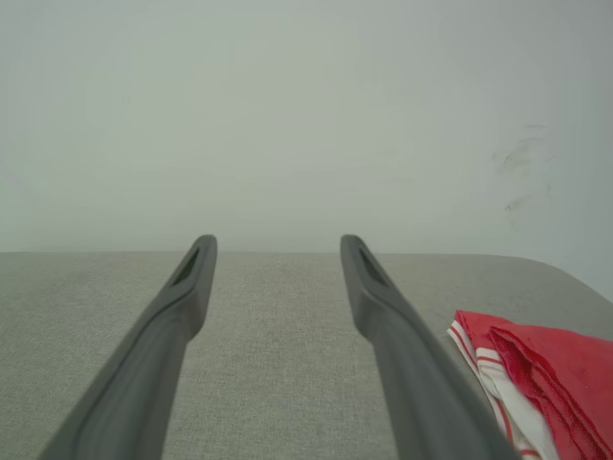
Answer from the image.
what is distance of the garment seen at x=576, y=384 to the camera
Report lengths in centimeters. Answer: 22.6 centimeters
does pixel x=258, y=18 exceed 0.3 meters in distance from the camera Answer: yes
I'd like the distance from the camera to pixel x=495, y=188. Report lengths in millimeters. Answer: 625 millimeters
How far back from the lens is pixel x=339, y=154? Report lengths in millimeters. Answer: 611 millimeters
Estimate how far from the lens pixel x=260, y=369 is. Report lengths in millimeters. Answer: 275 millimeters
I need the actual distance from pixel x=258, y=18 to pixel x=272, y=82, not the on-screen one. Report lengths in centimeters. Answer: 10.6 centimeters
